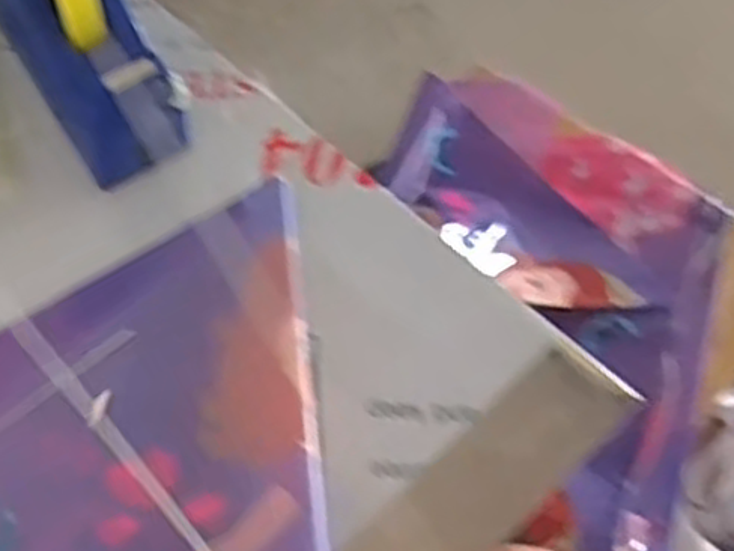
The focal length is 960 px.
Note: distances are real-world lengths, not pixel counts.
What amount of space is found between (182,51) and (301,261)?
0.641 feet

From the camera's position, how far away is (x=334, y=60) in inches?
49.63

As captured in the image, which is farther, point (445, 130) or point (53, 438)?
point (445, 130)

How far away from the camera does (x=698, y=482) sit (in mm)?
1046

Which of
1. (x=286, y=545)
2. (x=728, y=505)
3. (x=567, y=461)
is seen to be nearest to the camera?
(x=286, y=545)

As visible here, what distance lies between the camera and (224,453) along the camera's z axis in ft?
1.836

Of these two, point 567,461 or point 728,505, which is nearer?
point 567,461

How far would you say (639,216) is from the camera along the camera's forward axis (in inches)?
41.44

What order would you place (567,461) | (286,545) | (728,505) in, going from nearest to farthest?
1. (286,545)
2. (567,461)
3. (728,505)

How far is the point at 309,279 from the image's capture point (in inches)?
24.40

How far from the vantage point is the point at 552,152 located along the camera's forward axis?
1.075 meters

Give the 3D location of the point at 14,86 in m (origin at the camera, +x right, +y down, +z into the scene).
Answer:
(-0.253, -0.138, 0.661)

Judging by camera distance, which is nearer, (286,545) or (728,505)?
(286,545)

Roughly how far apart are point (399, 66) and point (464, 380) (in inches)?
28.34

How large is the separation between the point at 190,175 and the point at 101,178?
0.196 feet

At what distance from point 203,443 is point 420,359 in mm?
144

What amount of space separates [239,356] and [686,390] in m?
0.548

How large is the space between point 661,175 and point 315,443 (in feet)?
2.072

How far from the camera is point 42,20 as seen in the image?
587mm

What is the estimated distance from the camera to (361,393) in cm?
59.5

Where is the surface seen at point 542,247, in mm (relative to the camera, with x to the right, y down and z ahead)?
(164, -27, 1029)

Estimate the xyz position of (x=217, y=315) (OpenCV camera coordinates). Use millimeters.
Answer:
(-92, 25, 591)

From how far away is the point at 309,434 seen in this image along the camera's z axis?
566 mm
